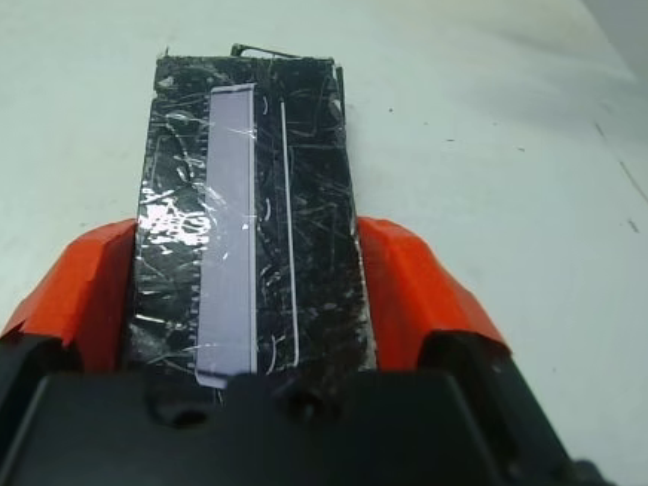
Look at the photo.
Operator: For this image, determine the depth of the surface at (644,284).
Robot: 20.6 centimetres.
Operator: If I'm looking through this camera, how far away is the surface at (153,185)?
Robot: 12.6 centimetres.
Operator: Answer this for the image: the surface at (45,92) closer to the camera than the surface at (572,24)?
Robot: Yes.
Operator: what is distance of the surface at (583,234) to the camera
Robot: 21.6 centimetres.
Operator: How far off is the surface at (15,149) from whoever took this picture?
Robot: 15.5 centimetres.
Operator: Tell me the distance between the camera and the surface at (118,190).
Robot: 15.7 centimetres.
